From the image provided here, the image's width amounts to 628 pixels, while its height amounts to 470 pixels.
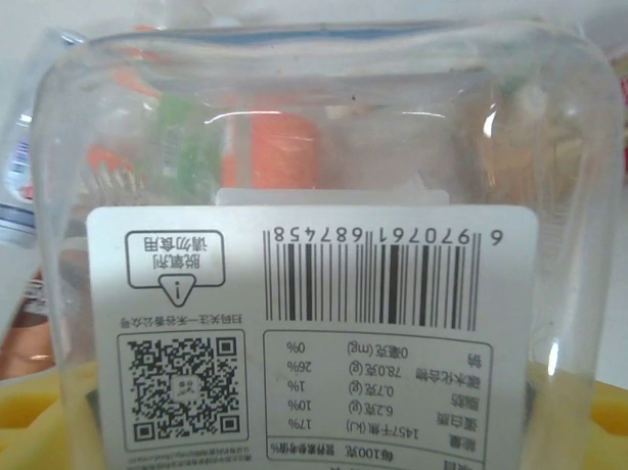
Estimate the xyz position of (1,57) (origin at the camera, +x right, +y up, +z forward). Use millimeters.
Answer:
(-325, 185, 409)

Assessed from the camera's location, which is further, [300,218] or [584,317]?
[584,317]

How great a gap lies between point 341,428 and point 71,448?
0.039m

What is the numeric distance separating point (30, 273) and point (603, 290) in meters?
0.416

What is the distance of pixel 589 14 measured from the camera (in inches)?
10.63

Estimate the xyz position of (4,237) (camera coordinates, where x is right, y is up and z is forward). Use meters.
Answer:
(-0.235, -0.002, 0.299)

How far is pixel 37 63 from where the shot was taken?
322 mm

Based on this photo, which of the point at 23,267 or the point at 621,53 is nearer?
the point at 621,53

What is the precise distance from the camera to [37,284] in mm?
259

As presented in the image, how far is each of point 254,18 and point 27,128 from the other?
0.660ft

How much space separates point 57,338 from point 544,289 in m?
0.302

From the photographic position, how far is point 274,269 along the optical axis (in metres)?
0.054

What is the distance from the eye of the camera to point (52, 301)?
265mm

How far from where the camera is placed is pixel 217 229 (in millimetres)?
54

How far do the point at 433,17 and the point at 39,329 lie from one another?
34.6 centimetres

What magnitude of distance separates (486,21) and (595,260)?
17.7cm

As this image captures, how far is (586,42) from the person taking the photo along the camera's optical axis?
9.95 inches

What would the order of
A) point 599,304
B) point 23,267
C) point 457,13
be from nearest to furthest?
point 599,304 → point 457,13 → point 23,267

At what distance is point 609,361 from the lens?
22.1 centimetres

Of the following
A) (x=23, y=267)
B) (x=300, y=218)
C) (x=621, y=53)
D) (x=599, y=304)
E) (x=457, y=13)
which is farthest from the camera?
(x=23, y=267)

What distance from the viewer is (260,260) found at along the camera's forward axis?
5.4 centimetres

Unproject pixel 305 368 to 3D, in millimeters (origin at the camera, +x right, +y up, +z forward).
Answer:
(-1, -18, 55)

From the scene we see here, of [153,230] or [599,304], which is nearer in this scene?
[153,230]
